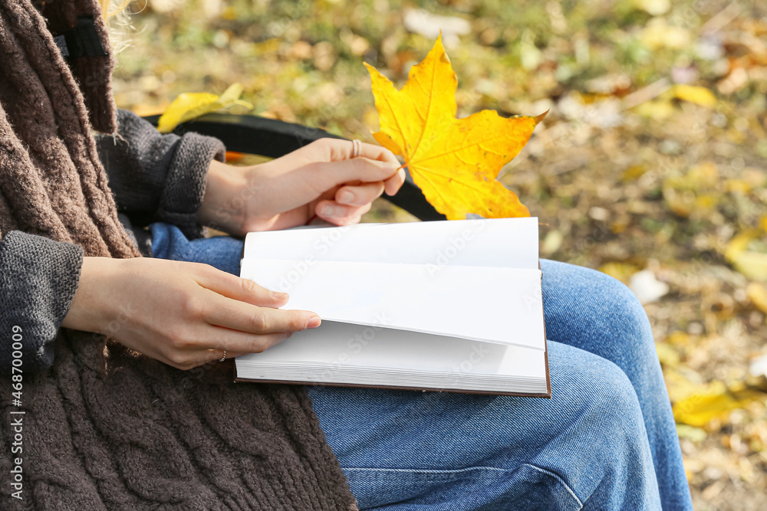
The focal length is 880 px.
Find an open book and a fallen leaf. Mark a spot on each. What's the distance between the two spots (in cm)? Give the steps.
Open book: pixel (407, 306), depth ≈ 56.7 cm
Fallen leaf: pixel (449, 141), depth ≈ 65.3 cm
Difference in the image plane ≈ 12.2 cm
Depth difference = 65.3 - 56.7 = 8.6 cm
Straight-line distance = √(difference in the image plane² + depth difference²) = √(12.2² + 8.6²) = 14.9 cm
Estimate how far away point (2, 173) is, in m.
0.543
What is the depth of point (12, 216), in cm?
55.6
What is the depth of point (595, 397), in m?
0.580
